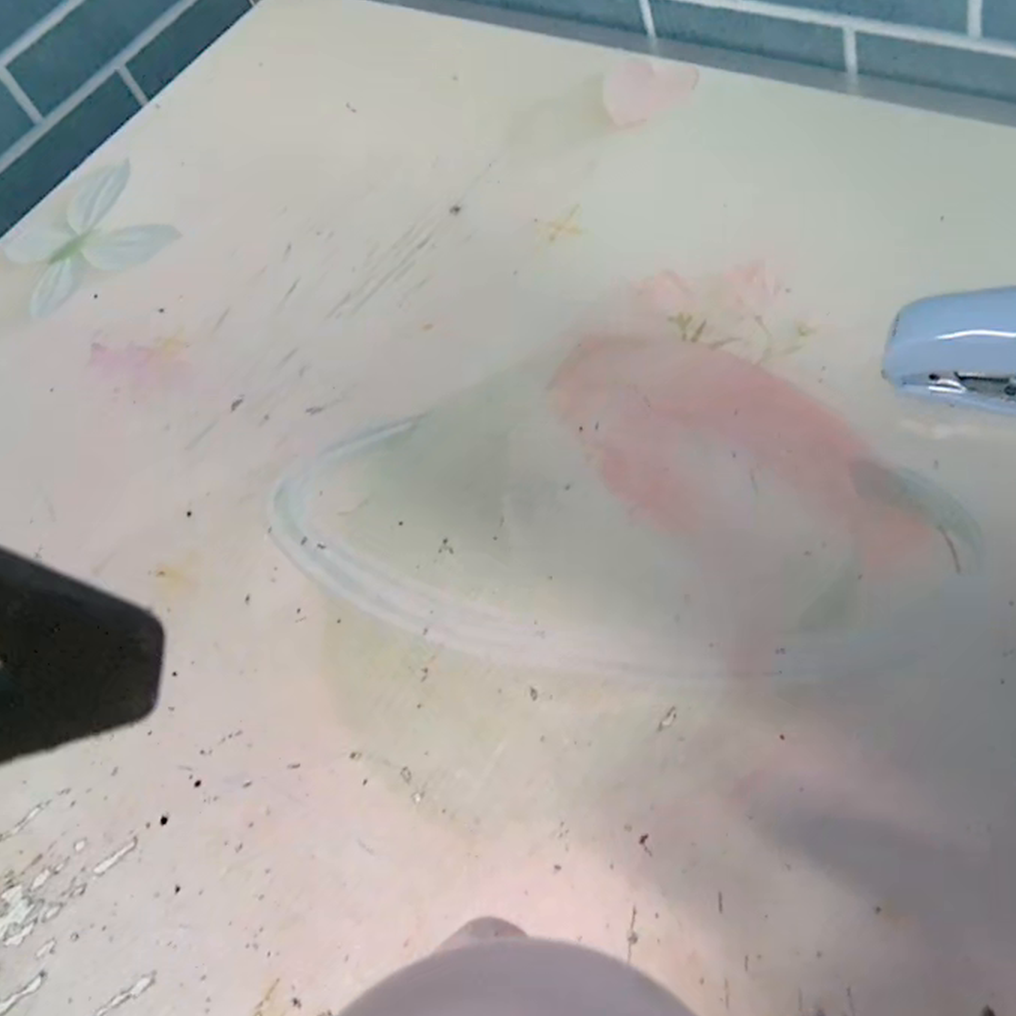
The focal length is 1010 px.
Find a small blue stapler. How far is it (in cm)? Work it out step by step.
Position in the image: (971, 345)
Edges: (976, 408), (980, 291)
Span in pixels = sqrt((980 - 976)**2 + (408 - 291)**2) = 117 px
True span ~ 4.3 cm
Distance = focal length * true span / span in pixels = 1010 * 4.3 / 117 = 37.1 cm
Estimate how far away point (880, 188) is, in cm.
43.4
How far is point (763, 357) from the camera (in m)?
0.397
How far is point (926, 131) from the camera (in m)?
0.448
